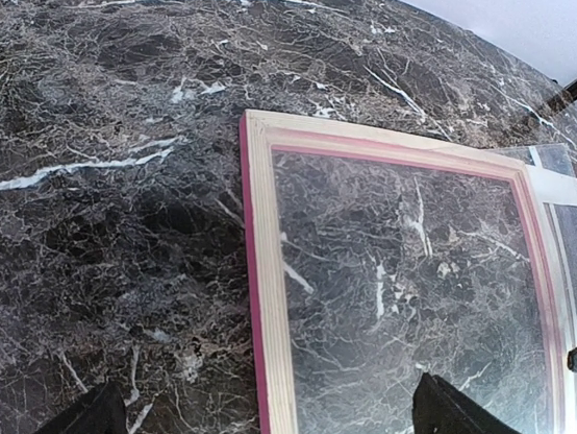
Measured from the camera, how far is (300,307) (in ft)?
0.730

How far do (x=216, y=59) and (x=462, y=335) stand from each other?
30.3 centimetres

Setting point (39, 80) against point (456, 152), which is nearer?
point (39, 80)

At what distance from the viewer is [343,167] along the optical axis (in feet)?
0.895

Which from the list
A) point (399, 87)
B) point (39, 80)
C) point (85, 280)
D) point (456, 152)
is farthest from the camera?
point (399, 87)

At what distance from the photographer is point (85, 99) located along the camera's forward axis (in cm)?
21.7

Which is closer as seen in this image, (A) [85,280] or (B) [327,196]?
(A) [85,280]

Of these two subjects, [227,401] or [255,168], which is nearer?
[227,401]

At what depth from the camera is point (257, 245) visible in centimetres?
21.8

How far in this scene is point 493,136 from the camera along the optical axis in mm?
381

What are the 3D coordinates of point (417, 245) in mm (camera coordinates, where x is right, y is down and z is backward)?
(103, 23, -274)

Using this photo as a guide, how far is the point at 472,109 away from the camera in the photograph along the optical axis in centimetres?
38.3

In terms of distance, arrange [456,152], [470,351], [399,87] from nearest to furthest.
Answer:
1. [470,351]
2. [456,152]
3. [399,87]

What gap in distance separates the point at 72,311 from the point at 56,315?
0.033 feet

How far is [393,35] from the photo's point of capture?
0.376m

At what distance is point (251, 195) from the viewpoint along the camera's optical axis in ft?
0.742

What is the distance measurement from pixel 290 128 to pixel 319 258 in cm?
9.0

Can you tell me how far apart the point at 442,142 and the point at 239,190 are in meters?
0.195

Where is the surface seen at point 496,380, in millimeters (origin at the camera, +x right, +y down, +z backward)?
(188, 144, -261)

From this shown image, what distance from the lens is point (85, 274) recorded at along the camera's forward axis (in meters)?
0.181

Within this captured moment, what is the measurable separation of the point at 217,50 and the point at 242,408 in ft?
0.872

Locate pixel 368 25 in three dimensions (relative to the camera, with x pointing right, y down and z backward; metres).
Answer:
(0.095, -0.218, -0.365)

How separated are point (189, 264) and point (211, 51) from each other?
17.7 cm
